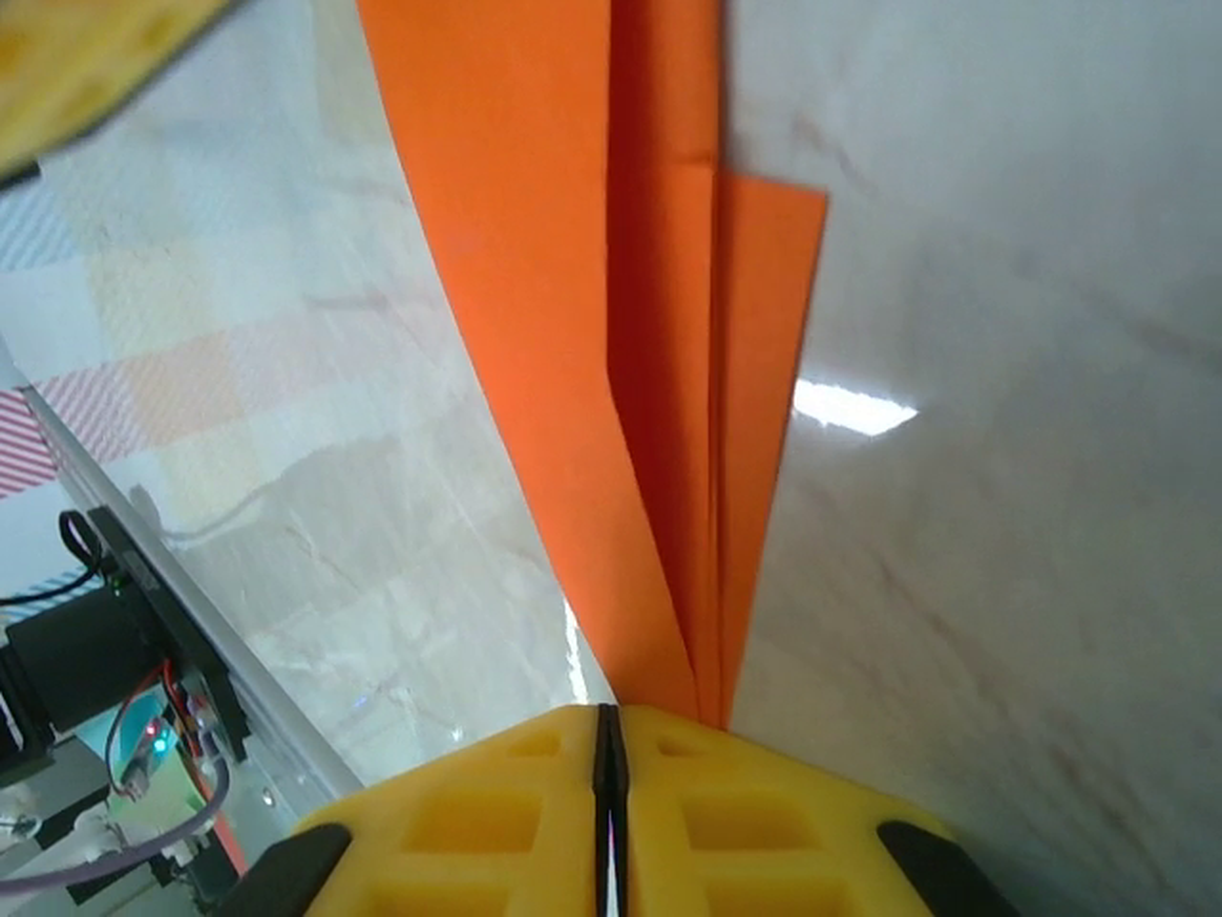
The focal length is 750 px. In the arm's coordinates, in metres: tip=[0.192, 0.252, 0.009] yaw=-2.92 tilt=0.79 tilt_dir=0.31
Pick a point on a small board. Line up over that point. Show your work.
Small board: pixel (155, 734)
Where the gripper would land: (633, 728)
Offset right in the image ≈ -0.347 m
Offset up in the image ≈ -0.267 m
Image right, in the arm's axes = (cos(yaw), sin(yaw)) = (cos(-2.92), sin(-2.92)) = (-0.976, -0.220)
Image up, in the arm's axes = (-sin(yaw), cos(yaw)) = (0.220, -0.976)
Move = offset right × image right + offset up × image up = -0.347 × (-0.976, -0.220) + (-0.267) × (0.220, -0.976) = (0.280, 0.337) m
Target = tip + move = (0.192, 0.252) + (0.280, 0.337) = (0.472, 0.589) m
Length of the move = √(0.280² + 0.337²) = 0.438 m
Lined up before moving (within 0.02 m)? 0.438 ≥ 0.02, so no
